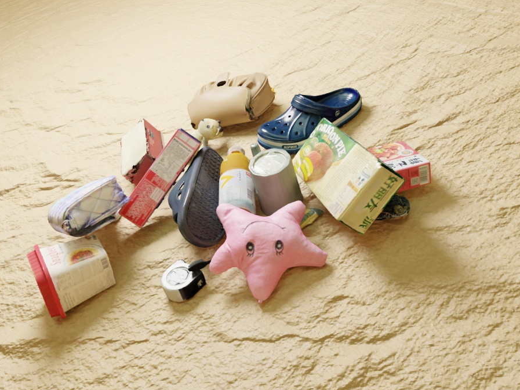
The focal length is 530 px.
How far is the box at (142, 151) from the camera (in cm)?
119.0
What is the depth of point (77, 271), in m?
0.895
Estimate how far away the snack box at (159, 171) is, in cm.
105.7
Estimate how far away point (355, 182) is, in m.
0.892
